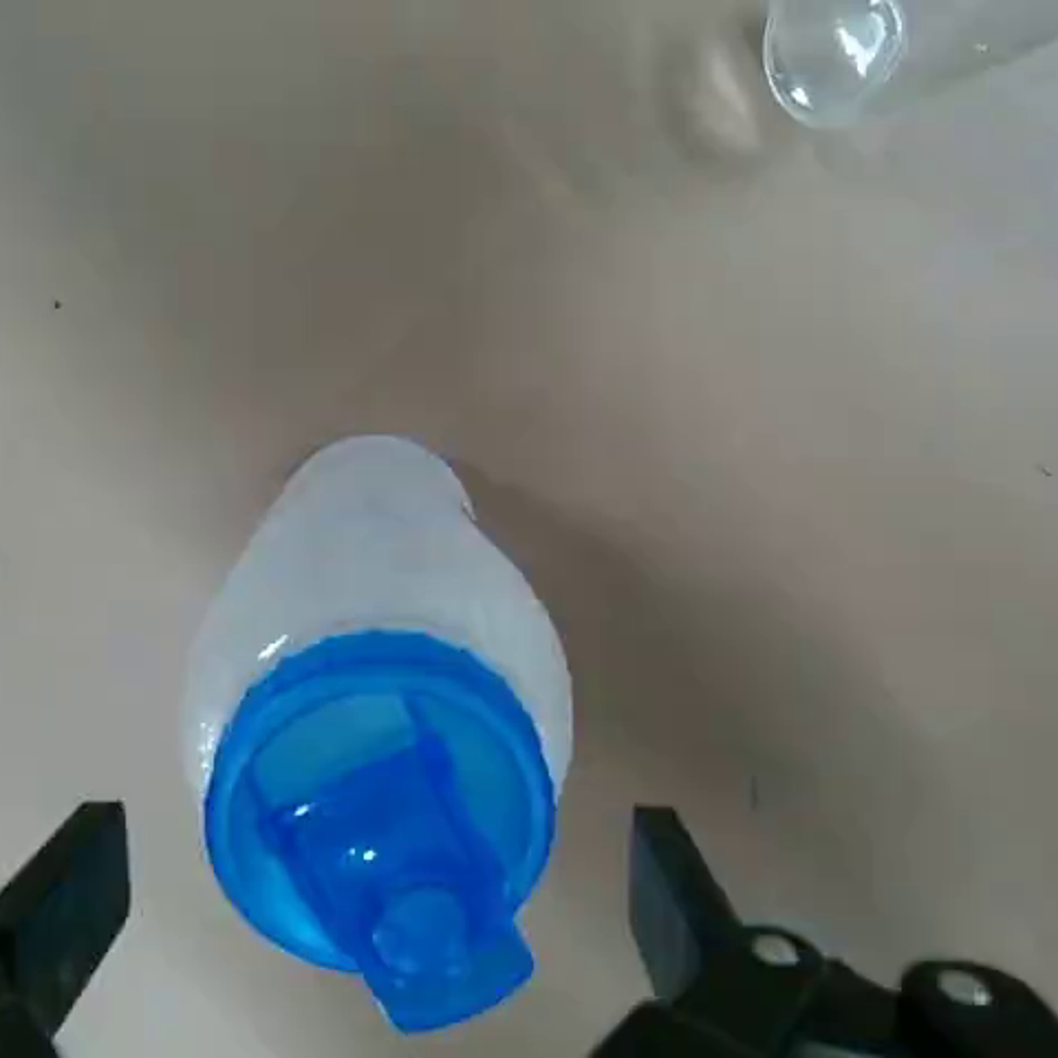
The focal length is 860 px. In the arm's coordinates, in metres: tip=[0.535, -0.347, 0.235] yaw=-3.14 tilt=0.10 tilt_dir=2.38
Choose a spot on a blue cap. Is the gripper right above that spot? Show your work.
Blue cap: pixel (378, 803)
Spot straight below the gripper: (383, 818)
Error right in the image ≈ -0.001 m
Error up in the image ≈ 0.011 m
Image right, in the arm's axes = (cos(yaw), sin(yaw)) = (cos(-3.14), sin(-3.14)) = (-1.000, -0.002)
Image up, in the arm's axes = (-sin(yaw), cos(yaw)) = (0.002, -1.000)
Move = error right × image right + error up × image up = -0.001 × (-1.000, -0.002) + 0.011 × (0.002, -1.000) = (0.001, -0.011) m
New position = tip + move = (0.535, -0.347) + (0.001, -0.011) = (0.536, -0.358) m
Length of the move = √(0.001² + (-0.011)²) = 0.011 m
Lined up (within 0.02 m)? 0.011 < 0.02, so yes
